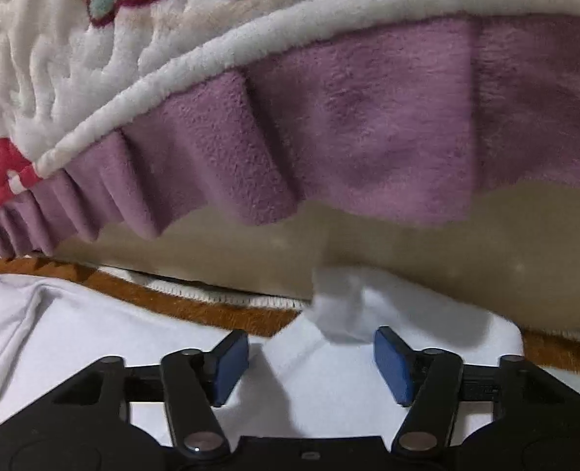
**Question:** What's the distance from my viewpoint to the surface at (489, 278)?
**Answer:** Around 13.2 cm.

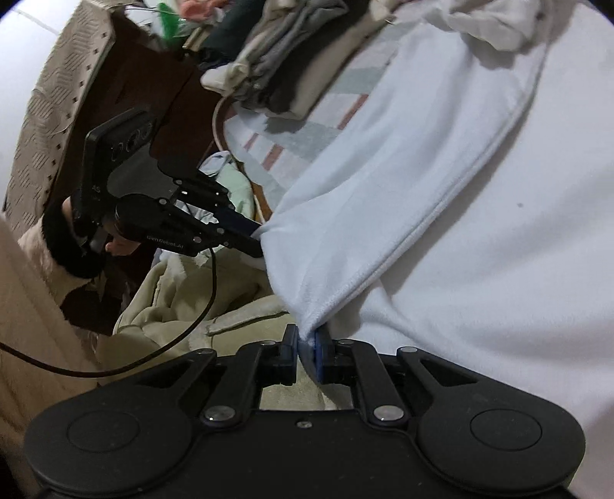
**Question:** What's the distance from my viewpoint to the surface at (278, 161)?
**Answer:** Around 51.6 cm.

